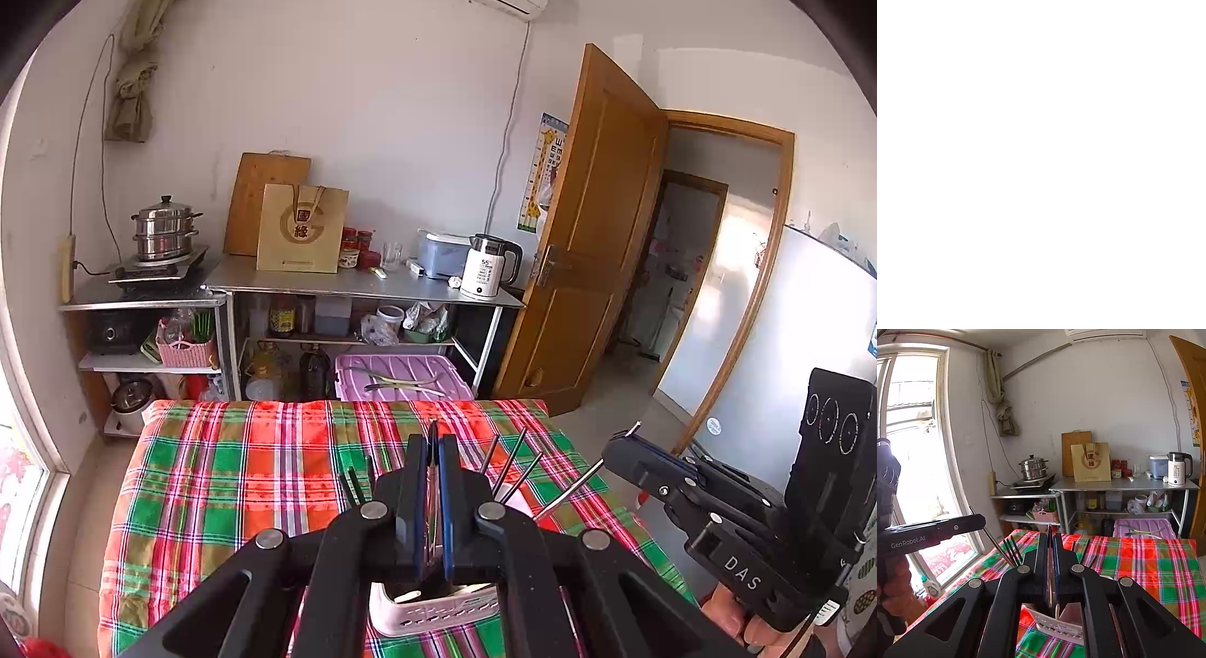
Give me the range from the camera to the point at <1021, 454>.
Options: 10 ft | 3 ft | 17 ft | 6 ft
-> 6 ft
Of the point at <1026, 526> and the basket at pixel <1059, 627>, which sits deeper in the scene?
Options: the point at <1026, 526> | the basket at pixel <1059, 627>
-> the point at <1026, 526>
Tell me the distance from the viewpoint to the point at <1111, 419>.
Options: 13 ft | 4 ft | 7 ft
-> 4 ft
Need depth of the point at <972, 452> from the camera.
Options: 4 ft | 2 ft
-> 4 ft
